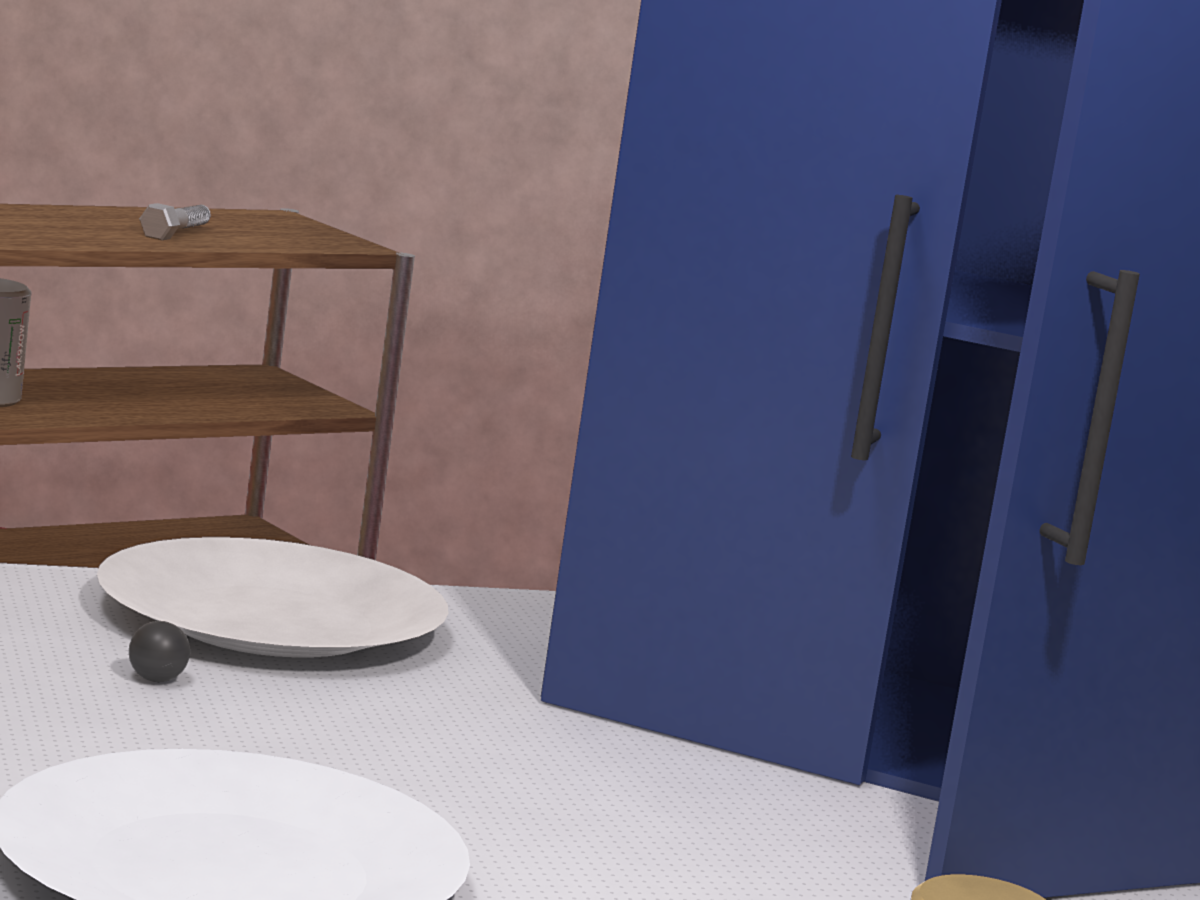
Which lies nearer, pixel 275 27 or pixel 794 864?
pixel 794 864

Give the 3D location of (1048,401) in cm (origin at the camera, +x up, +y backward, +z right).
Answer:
(2.7, -153.3, 25.0)

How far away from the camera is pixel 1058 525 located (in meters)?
1.562

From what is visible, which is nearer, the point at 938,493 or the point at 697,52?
the point at 697,52

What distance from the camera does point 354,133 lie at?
4318 mm

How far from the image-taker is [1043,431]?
1.538m

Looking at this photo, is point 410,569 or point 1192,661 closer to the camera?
point 1192,661

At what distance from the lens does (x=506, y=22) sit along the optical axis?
4.252m

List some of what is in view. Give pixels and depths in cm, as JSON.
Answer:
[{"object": "ball", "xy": [159, 651], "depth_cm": 176.9}]

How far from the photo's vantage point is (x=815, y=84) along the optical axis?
1.715m

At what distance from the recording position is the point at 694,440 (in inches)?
70.23

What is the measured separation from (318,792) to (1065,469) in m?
0.469

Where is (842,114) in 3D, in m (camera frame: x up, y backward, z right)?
(0.209, -1.712, 0.151)

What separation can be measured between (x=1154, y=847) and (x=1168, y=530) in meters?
0.205

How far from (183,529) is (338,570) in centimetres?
83.7

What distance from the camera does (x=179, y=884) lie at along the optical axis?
4.825 feet

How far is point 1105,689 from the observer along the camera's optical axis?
1.614m

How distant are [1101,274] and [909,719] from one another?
488 millimetres
